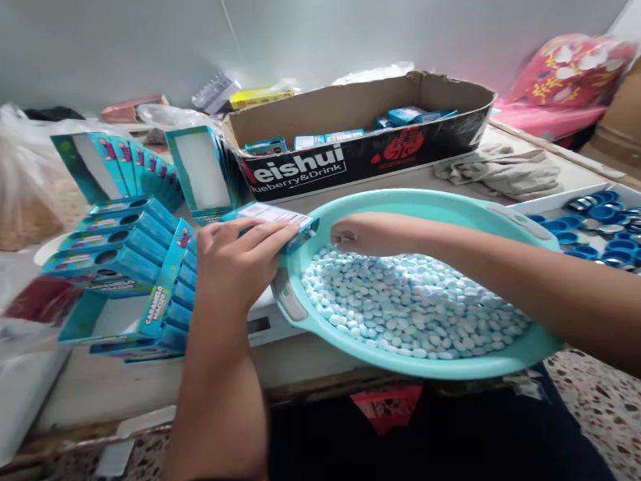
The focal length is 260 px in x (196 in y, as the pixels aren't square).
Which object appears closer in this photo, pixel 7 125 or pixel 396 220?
pixel 396 220

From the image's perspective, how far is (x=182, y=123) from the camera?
773 mm

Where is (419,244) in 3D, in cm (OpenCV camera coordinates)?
(10.1, 0.5, 27.4)

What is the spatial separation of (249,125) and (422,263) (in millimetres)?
620

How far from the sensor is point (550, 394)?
16.43 inches

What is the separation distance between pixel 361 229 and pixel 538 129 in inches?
51.05

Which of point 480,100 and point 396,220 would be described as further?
point 480,100

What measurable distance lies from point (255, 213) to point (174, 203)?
1.279 ft

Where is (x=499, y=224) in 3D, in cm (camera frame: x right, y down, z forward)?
(23.0, -2.8, 34.8)

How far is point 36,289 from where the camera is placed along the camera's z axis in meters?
0.402

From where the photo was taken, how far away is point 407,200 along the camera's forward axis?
0.389 metres

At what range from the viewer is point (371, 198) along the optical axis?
39.4cm

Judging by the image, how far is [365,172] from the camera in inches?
20.97

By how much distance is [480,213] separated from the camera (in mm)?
358

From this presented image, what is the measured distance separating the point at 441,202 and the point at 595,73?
120.9 cm

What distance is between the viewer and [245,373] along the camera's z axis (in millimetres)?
263

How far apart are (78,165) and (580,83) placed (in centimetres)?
161.4

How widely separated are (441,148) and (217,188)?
18.99 inches

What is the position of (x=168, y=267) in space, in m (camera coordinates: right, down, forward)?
(-0.195, 0.045, 0.327)

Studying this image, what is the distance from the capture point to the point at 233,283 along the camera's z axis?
0.815ft
